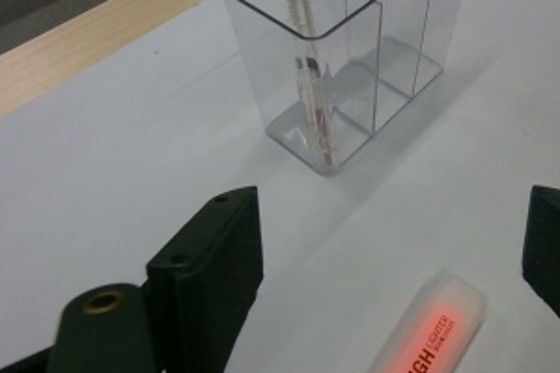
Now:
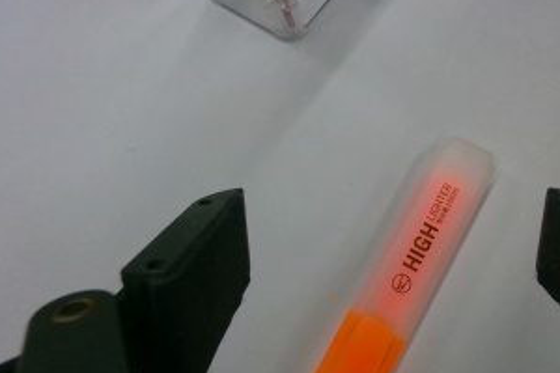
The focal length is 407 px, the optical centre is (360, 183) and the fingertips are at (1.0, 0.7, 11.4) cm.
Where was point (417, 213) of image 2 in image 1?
[418, 338]
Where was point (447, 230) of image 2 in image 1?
[442, 356]
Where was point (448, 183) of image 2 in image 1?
[446, 316]
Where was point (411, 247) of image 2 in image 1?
[410, 369]
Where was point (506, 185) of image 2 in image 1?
[496, 323]
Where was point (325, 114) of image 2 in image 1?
[348, 240]
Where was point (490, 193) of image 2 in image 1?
[481, 327]
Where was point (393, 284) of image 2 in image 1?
out of view
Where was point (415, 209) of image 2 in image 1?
[416, 335]
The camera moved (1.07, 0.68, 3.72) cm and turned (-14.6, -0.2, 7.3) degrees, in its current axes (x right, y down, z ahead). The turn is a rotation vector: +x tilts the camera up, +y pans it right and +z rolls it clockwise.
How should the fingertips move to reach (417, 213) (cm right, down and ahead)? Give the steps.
Same point in image 1: (418, 338)
Lens distortion: small
With the camera's turn undone = (418, 338) rotated by (14.6, 0.2, -7.3) degrees = (428, 220)
Disparity in x = 428 − 417 = 11 px
Pixels from centre = 428 − 360 = 68 px
Depth = (focal length × move right − pixels from centre × move ahead) ÷ disparity = (407 × 1.07 − 68 × 3.72) ÷ 11 = (435.49 − 252.96) ÷ 11 = 182.53 ÷ 11 = 16.6 cm
Right of the camera = (x − centre x) × depth ÷ focal length = (417 − 360) × 16.6 ÷ 407 = 2.3 cm
Down from the camera = (y − centre y) × depth ÷ focal length = (213 − 183) × 16.6 ÷ 407 = 1.2 cm
Offset = (right, down, depth) − fingertips = (2.3, 1.2, 16.6) − (1.0, 0.7, 11.4) = (1.3, 0.5, 5.2) cm
Would closing now pinch that exact spot? no
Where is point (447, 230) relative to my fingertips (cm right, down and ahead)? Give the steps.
Same point in image 1: (442, 356)
Lens distortion: small
With the camera's turn undone = (442, 356) rotated by (14.6, 0.2, -7.3) degrees = (452, 233)
Disparity in x = 452 − 447 = 5 px, too small to triangulate
Estimated depth ≈ 15.7 cm
Right of the camera = (x − centre x) × depth ÷ focal length = (447 − 360) × 15.7 ÷ 407 = 3.4 cm
Down from the camera = (y − centre y) × depth ÷ focal length = (230 − 183) × 15.7 ÷ 407 = 1.8 cm
Offset = (right, down, depth) − fingertips = (3.4, 1.8, 15.7) − (1.0, 0.7, 11.4) = (2.4, 1.1, 4.3) cm
Would closing now pinch that exact spot? no
